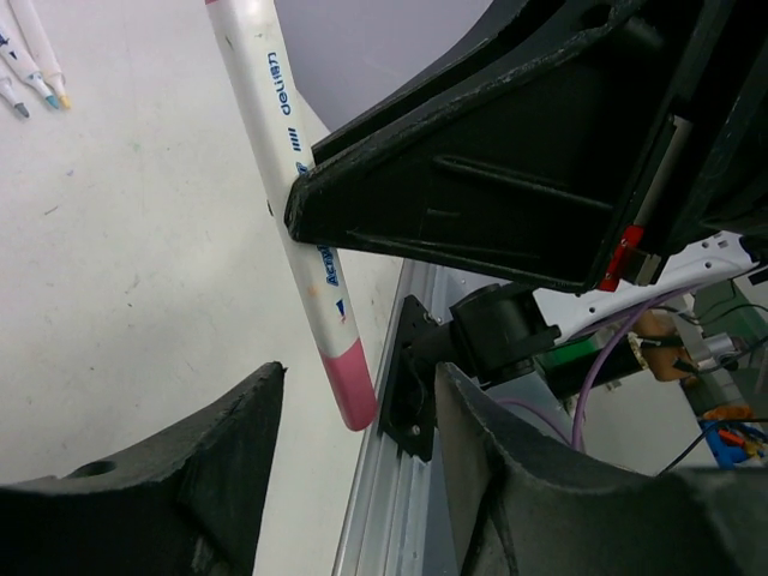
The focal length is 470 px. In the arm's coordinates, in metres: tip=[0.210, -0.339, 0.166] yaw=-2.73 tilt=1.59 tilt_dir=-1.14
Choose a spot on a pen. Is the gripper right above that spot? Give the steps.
Pen: pixel (246, 27)
Going straight down, the gripper lands at: (113, 492)
Error right in the picture ~ -0.085 m (as if seen from straight overhead; perspective puts the point's pixel right of the landing spot)
Error up in the picture ~ 0.015 m
Picture right, in the arm's axes = (cos(yaw), sin(yaw)) = (cos(-2.73), sin(-2.73)) = (-0.916, -0.400)
Picture up, in the arm's axes = (-sin(yaw), cos(yaw)) = (0.400, -0.916)
Move = error right * picture right + error up * picture up = -0.085 * (-0.916, -0.400) + 0.015 * (0.400, -0.916) = (0.084, 0.020) m
New position = tip + move = (0.210, -0.339) + (0.084, 0.020) = (0.294, -0.319) m
Distance to move = sqrt(0.084**2 + 0.020**2) = 0.086 m
Lined up (within 0.02 m)? 0.086 >= 0.02, so no
